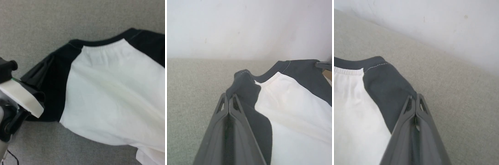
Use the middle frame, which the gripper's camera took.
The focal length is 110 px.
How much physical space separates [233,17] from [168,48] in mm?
252

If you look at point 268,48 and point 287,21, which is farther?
point 268,48

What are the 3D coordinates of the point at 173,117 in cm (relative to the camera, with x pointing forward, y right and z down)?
(16.2, -11.9, 5.5)

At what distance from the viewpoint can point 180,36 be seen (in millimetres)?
346

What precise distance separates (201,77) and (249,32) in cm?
30.2

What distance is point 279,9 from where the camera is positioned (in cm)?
43.6

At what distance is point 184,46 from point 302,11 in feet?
1.634

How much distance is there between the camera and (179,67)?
0.827 feet

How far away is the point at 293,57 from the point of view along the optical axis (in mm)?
747

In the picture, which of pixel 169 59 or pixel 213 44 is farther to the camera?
pixel 213 44

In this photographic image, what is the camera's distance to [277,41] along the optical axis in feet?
1.873

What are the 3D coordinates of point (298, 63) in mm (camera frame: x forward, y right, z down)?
(274, 111, -42)

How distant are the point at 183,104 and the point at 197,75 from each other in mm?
85

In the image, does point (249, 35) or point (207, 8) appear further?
point (249, 35)

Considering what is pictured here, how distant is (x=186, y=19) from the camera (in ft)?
1.036

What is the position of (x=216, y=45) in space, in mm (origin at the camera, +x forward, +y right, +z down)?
(435, -132, -147)

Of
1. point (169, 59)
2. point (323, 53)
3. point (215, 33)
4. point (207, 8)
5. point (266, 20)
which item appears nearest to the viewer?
point (169, 59)

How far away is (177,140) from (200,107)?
6.3 centimetres

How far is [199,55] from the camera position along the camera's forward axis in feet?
1.425

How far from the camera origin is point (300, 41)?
0.651 m

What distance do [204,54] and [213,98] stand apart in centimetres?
29.1

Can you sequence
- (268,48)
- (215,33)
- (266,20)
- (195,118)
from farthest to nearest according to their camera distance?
(268,48) > (266,20) > (215,33) > (195,118)

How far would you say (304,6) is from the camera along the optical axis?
0.476 metres
